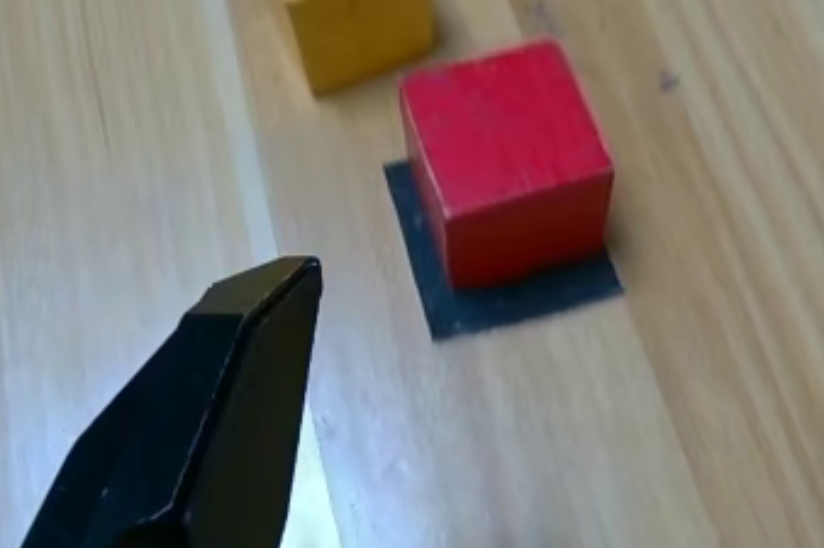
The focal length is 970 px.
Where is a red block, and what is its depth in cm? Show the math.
Location: (503, 159)
Endpoints: (483, 57), (540, 268)
Apparent size = sqrt((540 - 483)^2 + (268 - 57)^2) = 219 px
Actual size: about 5.3 cm
Distance = focal length * actual size / apparent size = 970 * 5.3 / 219 = 23.5 cm
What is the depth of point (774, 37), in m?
0.28
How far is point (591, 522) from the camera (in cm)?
21.4
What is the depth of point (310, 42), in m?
0.25
